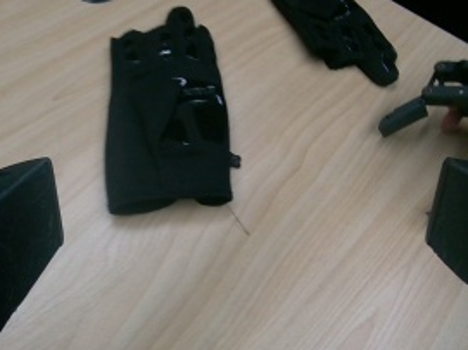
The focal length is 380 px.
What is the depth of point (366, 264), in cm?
27.2
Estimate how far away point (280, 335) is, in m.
0.240
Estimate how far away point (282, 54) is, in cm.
37.9
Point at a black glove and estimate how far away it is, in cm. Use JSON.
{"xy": [170, 157], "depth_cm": 28.1}
